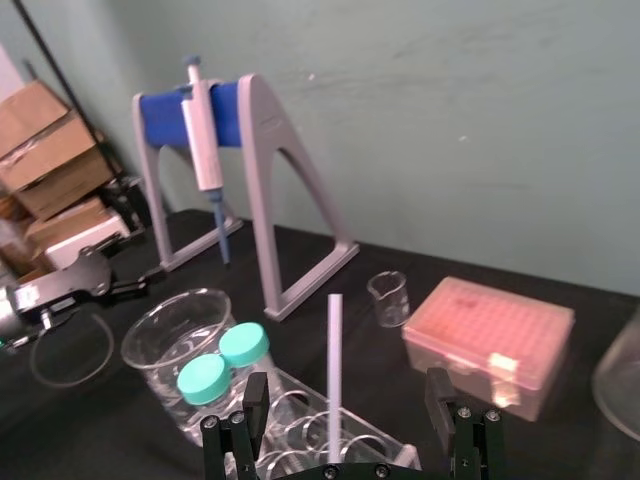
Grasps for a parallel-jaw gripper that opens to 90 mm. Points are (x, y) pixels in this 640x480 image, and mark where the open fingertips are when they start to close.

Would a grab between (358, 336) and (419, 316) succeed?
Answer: No

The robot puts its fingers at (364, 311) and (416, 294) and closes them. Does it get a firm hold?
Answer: Yes

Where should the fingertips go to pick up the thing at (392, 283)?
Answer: [[364, 309], [418, 298]]

